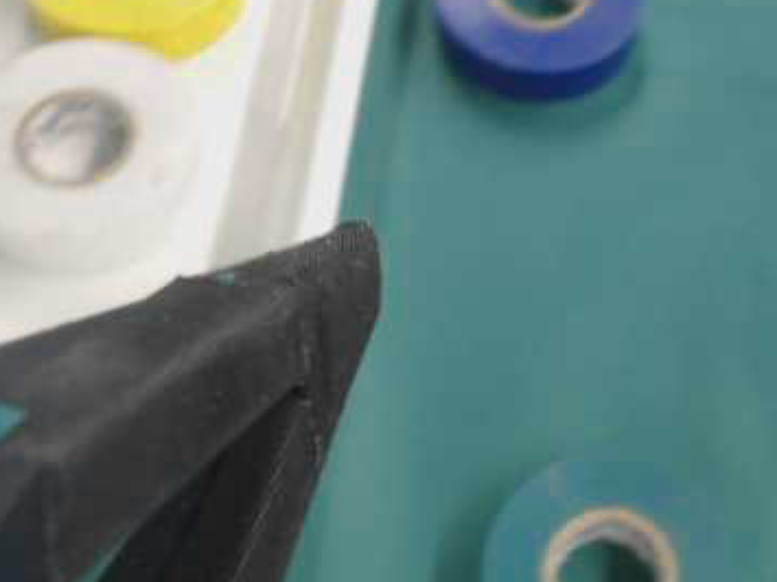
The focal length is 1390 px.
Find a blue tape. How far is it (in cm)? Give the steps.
Position in the image: (535, 57)
Endpoints: (436, 5), (640, 5)
Apparent size = 640 - 436 = 204 px
Real size ≈ 7.2 cm
Depth = focal length * real size / apparent size = 1390 * 7.2 / 204 = 49.1 cm
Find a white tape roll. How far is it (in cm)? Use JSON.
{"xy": [73, 145], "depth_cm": 45.4}
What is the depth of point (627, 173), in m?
0.483
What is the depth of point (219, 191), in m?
0.459
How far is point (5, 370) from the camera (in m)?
0.110
